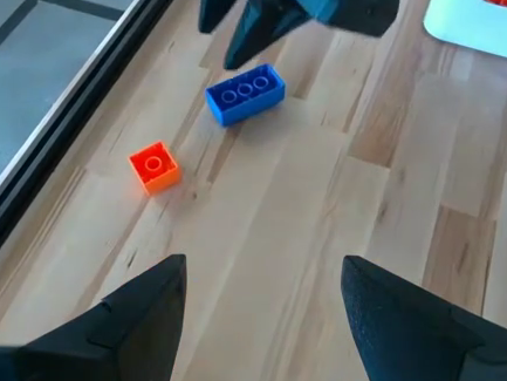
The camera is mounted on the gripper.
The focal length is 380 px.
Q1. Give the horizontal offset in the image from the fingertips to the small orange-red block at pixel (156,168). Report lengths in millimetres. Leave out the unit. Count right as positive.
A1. -77

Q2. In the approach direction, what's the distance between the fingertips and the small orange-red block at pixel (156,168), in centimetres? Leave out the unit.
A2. 21

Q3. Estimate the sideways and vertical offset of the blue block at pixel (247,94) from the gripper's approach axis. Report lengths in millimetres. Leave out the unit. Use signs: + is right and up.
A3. [-1, 36]

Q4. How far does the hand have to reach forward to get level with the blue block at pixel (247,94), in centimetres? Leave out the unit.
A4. 25

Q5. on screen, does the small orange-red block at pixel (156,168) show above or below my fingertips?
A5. above

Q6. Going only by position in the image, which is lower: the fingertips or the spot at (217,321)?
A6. the spot at (217,321)

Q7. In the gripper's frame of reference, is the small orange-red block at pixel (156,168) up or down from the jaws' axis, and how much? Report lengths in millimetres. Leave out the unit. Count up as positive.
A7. -21

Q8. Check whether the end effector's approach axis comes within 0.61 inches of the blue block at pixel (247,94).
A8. no

